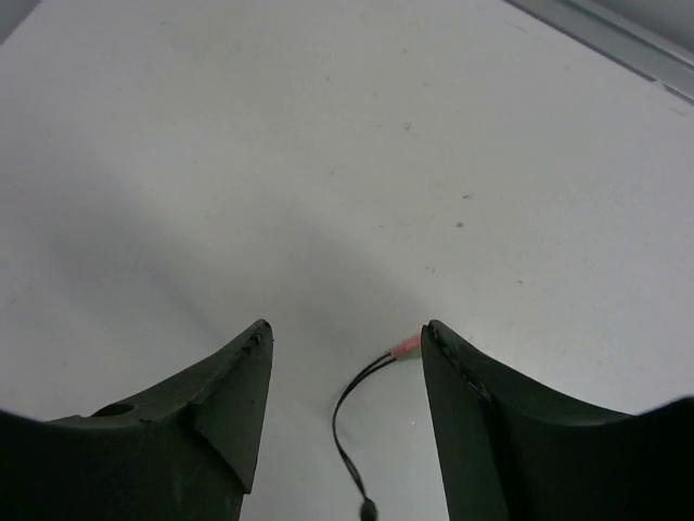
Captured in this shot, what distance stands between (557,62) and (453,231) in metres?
0.188

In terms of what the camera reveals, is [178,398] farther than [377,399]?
No

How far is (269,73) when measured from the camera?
0.436 metres

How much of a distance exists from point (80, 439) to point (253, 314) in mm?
353

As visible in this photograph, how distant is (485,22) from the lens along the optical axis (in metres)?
0.409

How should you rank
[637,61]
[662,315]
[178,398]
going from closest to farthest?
1. [178,398]
2. [662,315]
3. [637,61]

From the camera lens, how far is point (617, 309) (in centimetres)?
33.9

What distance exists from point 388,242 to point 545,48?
235 mm

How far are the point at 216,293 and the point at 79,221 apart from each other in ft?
0.581

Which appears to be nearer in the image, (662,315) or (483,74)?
(662,315)

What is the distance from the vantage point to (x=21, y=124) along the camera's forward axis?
478 mm

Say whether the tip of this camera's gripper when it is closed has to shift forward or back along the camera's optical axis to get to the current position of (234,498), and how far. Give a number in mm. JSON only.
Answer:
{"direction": "back", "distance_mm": 51}

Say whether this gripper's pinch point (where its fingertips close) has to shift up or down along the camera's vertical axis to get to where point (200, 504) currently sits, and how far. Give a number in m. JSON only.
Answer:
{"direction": "down", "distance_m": 0.020}

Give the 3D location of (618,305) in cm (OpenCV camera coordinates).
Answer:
(21.5, 3.3, 34.0)

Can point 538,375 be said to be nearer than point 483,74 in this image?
Yes

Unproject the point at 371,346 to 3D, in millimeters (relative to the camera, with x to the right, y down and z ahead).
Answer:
(17, 71, 366)

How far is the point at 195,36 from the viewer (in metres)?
0.461

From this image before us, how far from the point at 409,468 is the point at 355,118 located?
1.035 feet

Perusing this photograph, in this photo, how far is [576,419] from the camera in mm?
62

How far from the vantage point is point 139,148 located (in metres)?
0.446

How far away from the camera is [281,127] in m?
0.422

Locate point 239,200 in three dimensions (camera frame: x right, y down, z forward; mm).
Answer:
(-109, -62, 415)

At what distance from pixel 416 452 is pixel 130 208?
0.360m

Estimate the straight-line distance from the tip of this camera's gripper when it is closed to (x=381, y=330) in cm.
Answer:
22.4

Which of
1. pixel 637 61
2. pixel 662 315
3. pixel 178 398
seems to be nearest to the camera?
pixel 178 398

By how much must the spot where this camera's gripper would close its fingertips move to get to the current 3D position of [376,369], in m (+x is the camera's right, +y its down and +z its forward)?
(0.024, 0.066, 0.213)

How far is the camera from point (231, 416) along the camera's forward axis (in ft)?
0.313
